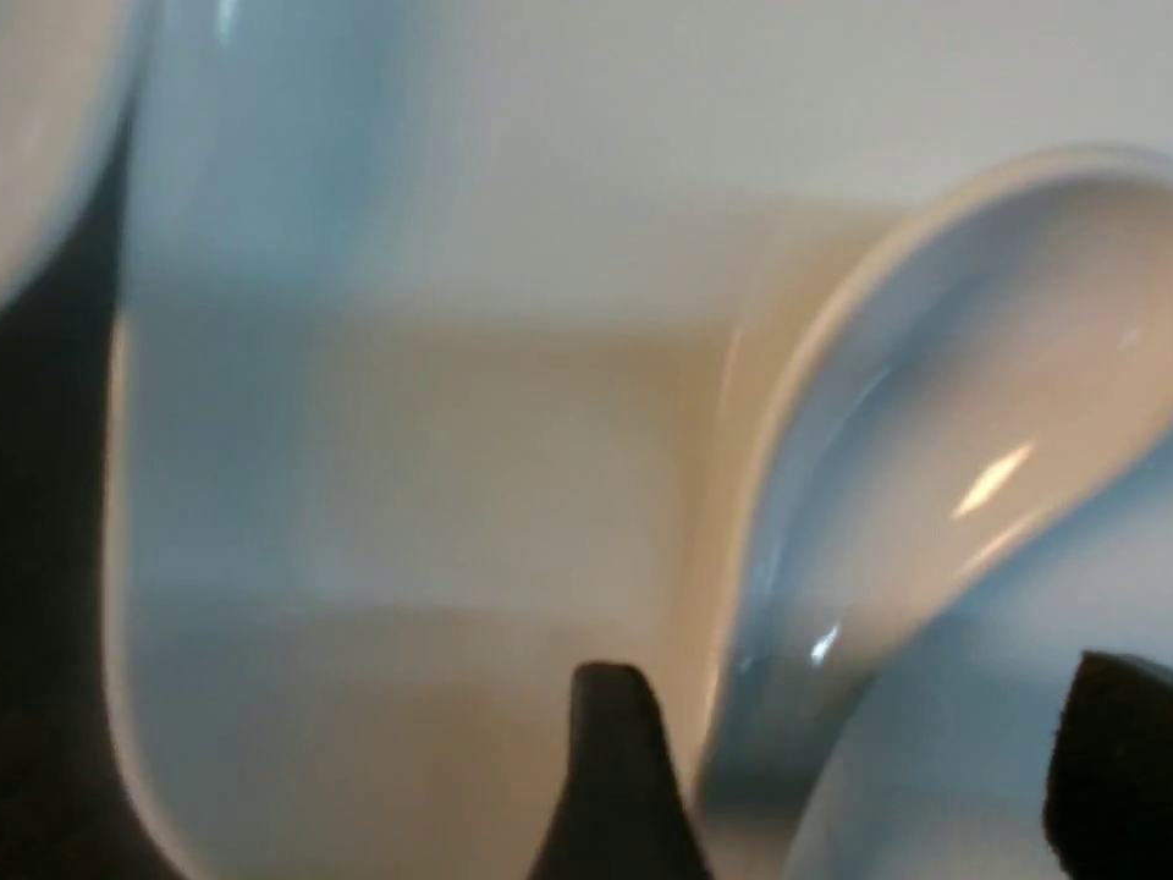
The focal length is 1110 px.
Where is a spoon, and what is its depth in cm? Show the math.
Position in the image: (1015, 322)
Opposite edges: (793, 350), (1012, 554)
Apparent size = sqrt((1012 - 793)^2 + (554 - 350)^2) = 299 px
Real size ≈ 3.8 cm
Depth = focal length * real size / apparent size = 1110 * 3.8 / 299 = 14.1 cm
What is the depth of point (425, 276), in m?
0.135
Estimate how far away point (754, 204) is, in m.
0.130
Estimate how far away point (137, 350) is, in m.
0.139
